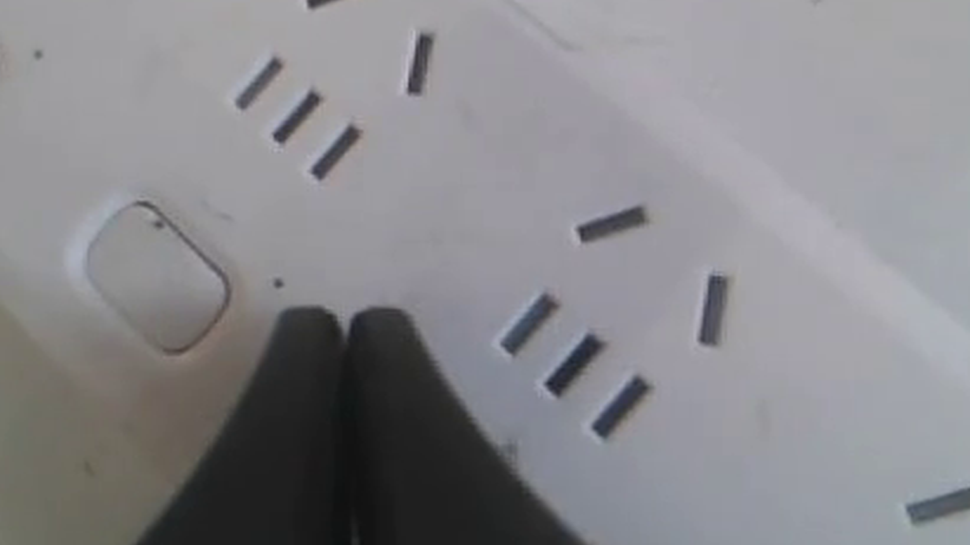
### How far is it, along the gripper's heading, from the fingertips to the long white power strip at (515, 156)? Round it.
~0.02 metres.

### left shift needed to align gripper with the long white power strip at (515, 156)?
No.

